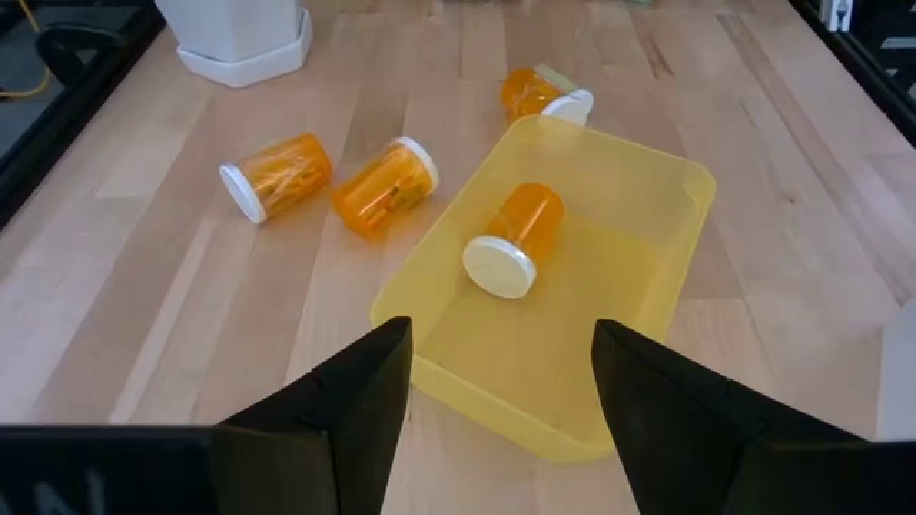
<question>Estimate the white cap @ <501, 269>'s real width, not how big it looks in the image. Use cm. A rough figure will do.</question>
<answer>4 cm</answer>
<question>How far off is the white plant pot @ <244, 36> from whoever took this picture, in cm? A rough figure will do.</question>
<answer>42 cm</answer>
